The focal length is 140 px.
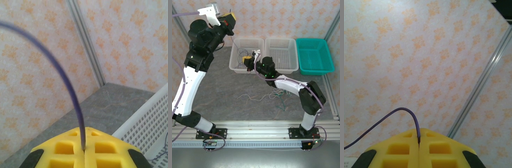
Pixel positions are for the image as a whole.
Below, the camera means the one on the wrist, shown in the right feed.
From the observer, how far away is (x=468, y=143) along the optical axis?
2.746 feet

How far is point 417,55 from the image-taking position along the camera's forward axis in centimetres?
53.7

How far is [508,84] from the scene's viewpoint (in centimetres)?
73.9

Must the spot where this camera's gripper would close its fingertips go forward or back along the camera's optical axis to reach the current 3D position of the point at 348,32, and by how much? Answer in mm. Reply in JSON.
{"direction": "forward", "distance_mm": 284}

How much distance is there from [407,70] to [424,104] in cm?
21.8

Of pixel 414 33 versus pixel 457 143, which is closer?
pixel 457 143

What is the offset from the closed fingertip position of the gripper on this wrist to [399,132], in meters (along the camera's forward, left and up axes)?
(0.574, 0.136, -0.204)

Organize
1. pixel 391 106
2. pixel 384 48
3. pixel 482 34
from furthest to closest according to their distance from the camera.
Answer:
pixel 482 34 → pixel 391 106 → pixel 384 48

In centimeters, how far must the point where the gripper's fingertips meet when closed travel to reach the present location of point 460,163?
4.2

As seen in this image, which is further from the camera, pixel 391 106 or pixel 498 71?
pixel 498 71

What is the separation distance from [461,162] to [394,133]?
2.159 feet

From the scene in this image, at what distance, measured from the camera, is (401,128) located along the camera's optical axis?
66.3cm

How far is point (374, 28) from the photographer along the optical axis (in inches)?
16.16

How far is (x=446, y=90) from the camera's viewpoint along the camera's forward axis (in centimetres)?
72.2

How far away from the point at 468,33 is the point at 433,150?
2.094 feet

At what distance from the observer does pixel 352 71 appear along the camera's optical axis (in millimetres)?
427

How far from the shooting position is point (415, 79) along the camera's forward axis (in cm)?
58.1

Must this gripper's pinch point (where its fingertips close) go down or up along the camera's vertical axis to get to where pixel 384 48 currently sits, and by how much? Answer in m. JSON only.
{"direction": "up", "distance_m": 0.156}

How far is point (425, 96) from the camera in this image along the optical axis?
658 millimetres

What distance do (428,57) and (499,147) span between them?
1.895 ft

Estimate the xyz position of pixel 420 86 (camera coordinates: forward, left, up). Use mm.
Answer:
(614, 33, -10)

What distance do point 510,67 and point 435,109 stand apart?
1.463 feet

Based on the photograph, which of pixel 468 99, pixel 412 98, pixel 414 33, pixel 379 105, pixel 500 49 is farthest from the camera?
pixel 468 99

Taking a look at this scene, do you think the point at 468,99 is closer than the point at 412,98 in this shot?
No

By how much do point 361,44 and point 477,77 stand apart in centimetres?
64.7

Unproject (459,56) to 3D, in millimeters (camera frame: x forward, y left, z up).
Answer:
(662, -147, 129)

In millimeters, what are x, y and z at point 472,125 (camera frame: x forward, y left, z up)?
(838, -264, -245)
